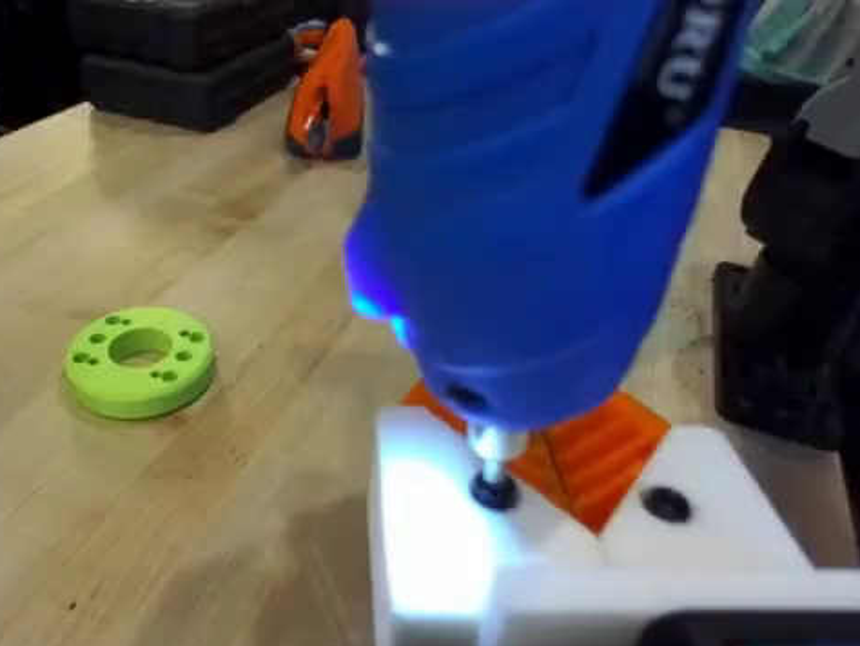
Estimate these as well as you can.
the round green disc at [140, 360]_width = 8.6 cm
